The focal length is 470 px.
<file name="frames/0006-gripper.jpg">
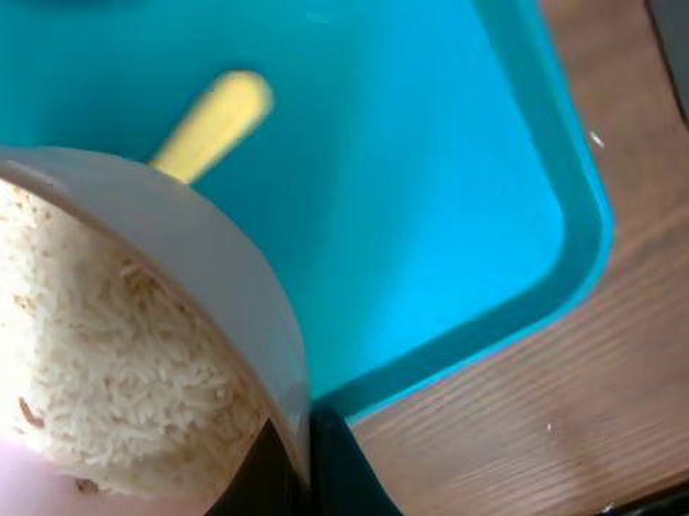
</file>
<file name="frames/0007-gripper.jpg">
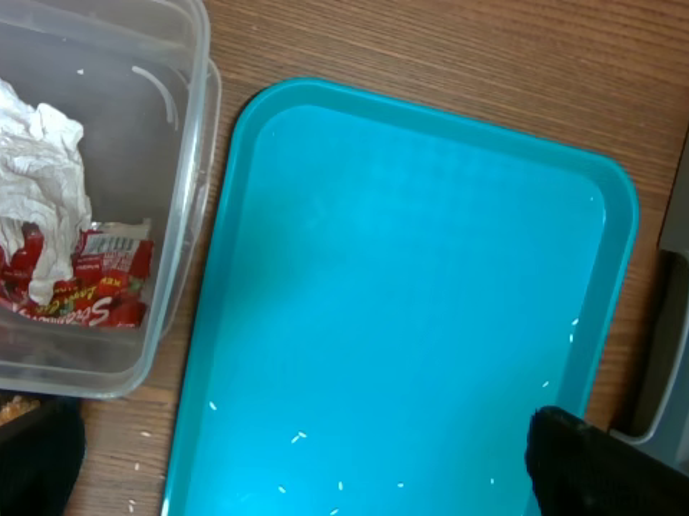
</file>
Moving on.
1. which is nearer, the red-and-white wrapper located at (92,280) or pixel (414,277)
red-and-white wrapper located at (92,280)
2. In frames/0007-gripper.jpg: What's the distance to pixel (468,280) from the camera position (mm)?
353
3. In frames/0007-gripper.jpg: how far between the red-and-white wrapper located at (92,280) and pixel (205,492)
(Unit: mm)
177
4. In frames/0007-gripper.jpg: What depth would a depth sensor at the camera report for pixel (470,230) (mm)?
348
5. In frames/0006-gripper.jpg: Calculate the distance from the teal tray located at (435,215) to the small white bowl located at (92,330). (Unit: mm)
167
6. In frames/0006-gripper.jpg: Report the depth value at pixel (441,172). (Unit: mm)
219
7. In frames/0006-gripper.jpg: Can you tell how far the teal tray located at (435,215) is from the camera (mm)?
227
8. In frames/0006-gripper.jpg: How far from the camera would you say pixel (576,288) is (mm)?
237
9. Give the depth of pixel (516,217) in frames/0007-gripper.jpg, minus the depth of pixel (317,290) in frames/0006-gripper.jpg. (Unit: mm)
118
